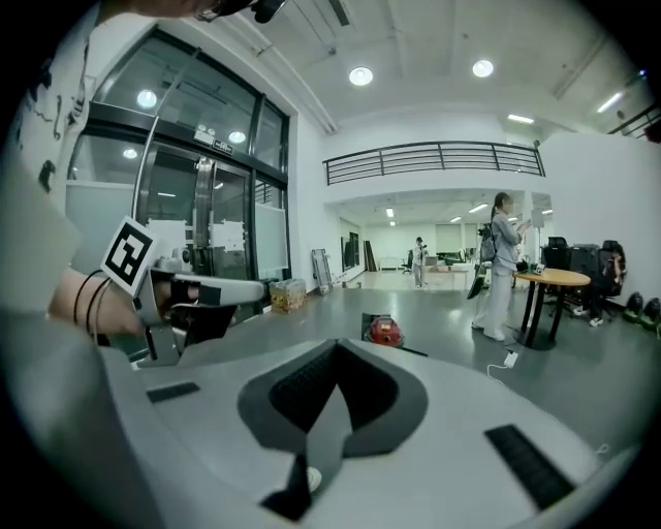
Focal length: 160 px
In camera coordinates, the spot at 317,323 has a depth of 2.2 metres.
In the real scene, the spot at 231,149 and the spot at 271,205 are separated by 1.3 metres, point to point.
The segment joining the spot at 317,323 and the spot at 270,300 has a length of 1.1 metres.
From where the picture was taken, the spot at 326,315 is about 2.5 metres away.
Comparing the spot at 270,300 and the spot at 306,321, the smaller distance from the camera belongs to the spot at 306,321.
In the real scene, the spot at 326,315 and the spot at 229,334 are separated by 1.5 metres, point to point.
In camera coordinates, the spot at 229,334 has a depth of 1.8 metres.
